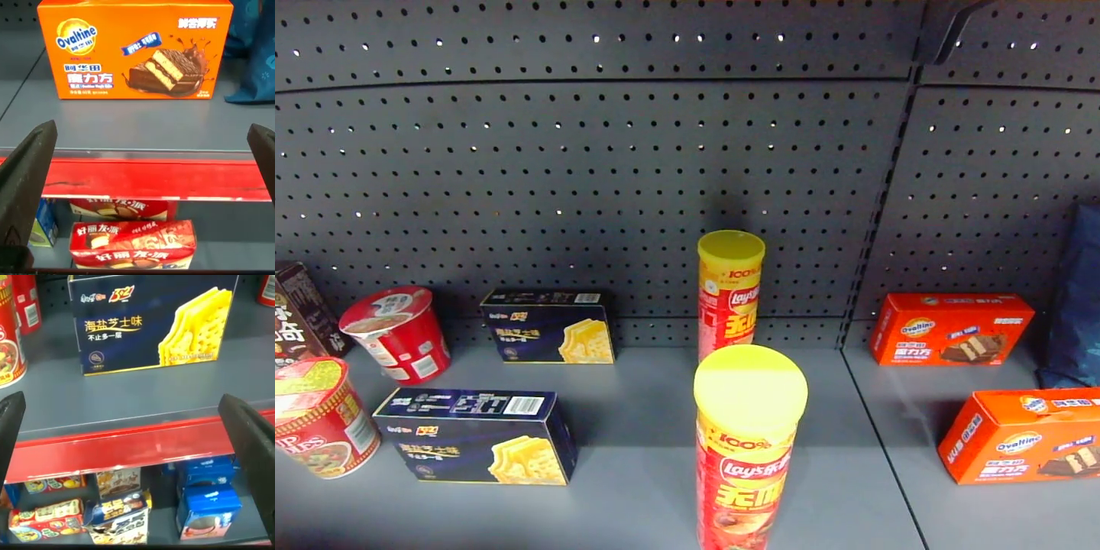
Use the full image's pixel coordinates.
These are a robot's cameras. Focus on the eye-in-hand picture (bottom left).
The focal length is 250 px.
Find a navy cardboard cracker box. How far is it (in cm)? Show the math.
Pixel: (154, 321)
Edges: (75, 325), (225, 325)
Apparent span = 225 - 75 = 150 px
Actual span ≈ 16.2 cm
Distance from the camera = focal length × actual span / apparent span = 250 × 16.2 / 150 = 27.0 cm
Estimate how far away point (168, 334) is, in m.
0.271
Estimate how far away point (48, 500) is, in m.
0.544
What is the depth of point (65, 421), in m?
0.245
